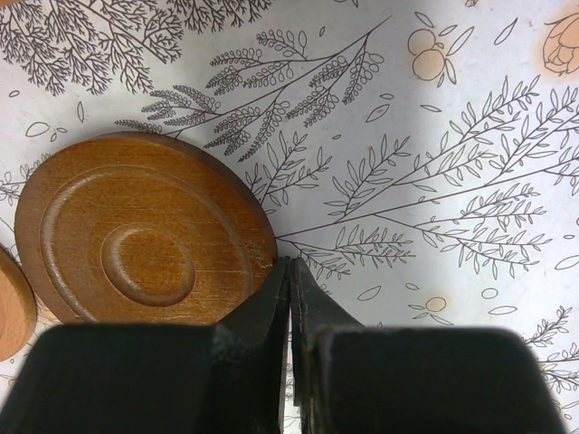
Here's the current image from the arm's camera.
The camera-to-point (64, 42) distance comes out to 12.3 centimeters.
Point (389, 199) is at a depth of 13.6 centimeters.
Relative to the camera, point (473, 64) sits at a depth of 11.5 centimeters.
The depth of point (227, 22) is 11.6 centimeters.
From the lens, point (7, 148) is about 14.1 centimeters away.
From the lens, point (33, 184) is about 13.5 centimeters away.
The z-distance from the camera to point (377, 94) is 12.2 centimeters.
